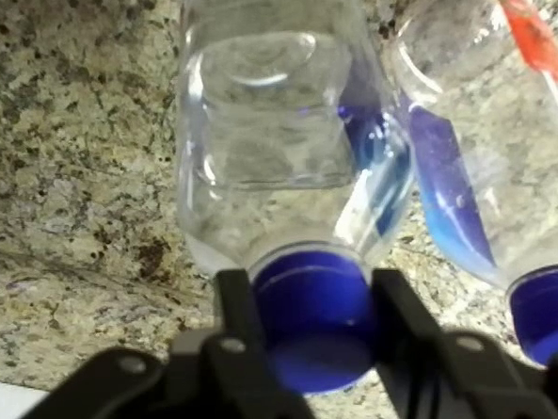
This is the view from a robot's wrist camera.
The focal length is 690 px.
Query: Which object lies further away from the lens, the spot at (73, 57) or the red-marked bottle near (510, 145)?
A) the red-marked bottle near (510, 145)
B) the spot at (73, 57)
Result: B) the spot at (73, 57)
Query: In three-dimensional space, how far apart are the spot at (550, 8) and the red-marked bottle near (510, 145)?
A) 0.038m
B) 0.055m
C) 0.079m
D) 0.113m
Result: D) 0.113m
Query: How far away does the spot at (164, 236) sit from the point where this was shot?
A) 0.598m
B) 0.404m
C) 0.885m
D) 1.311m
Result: B) 0.404m
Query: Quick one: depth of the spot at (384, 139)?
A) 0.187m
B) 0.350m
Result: A) 0.187m
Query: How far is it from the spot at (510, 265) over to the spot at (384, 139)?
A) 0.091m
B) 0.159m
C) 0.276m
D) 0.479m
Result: A) 0.091m
